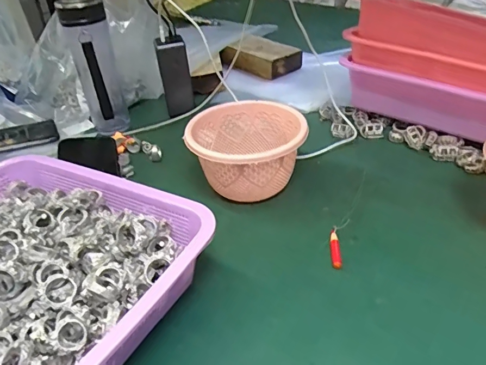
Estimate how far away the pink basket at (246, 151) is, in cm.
54.6
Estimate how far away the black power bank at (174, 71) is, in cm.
73.1
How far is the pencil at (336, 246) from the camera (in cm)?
45.6
